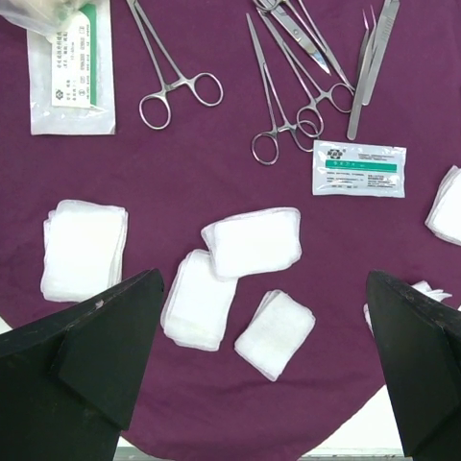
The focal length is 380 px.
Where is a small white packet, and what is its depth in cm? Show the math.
Position in the image: (71, 61)
Edges: (69, 19), (73, 134)
Span in pixels = √((73 - 69)² + (134 - 19)²) = 115 px
True span ≈ 8.6 cm
Distance = focal length × true span / span in pixels = 380 × 8.6 / 115 = 28.4 cm
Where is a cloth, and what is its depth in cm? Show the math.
Position in the image: (195, 312)
Edges: (185, 345), (212, 267)
Span in pixels = √((212 - 185)² + (345 - 267)²) = 83 px
True span ≈ 6.8 cm
Distance = focal length × true span / span in pixels = 380 × 6.8 / 83 = 31.1 cm
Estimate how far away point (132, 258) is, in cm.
30.3
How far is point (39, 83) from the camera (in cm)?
27.7
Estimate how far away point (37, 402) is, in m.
0.074
